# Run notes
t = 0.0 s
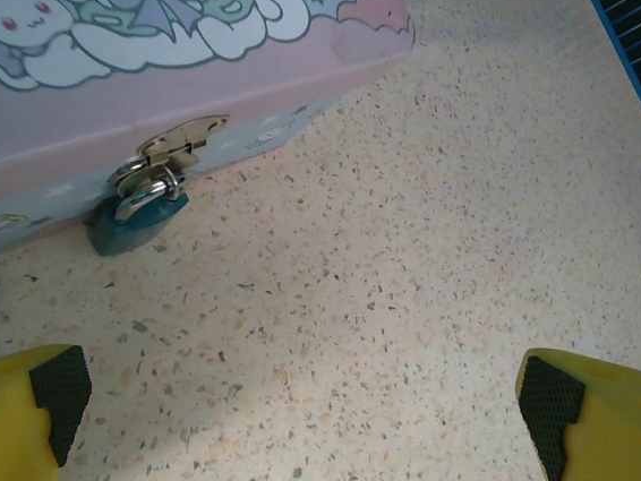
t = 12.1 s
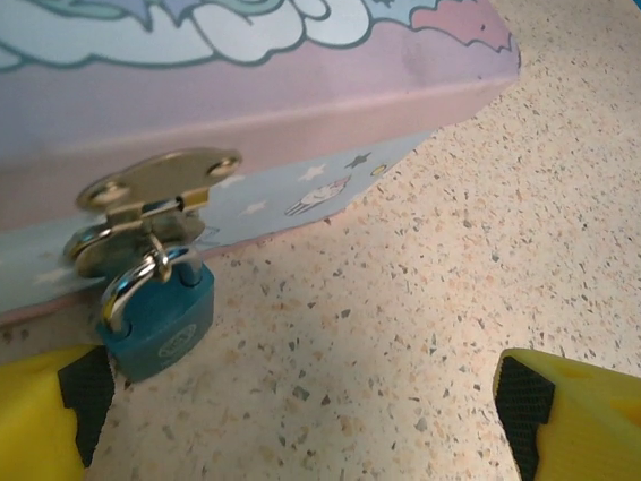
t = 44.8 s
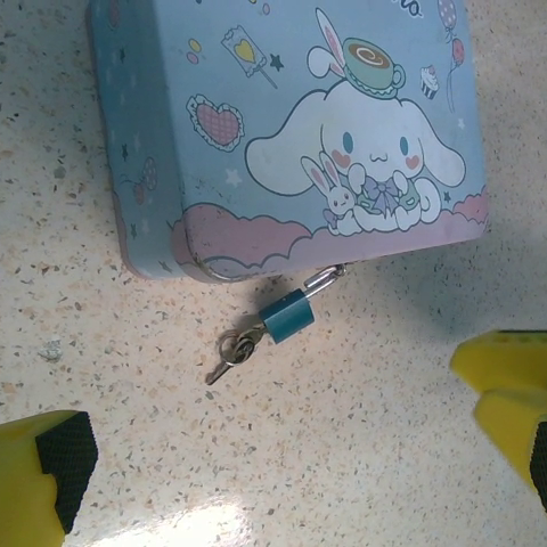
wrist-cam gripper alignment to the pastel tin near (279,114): 0.4 in left / 2.0 in up
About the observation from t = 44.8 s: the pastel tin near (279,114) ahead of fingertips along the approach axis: 3.7 in
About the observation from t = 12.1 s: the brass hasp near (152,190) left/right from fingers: 0.9 in left
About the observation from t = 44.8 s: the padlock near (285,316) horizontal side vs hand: Left
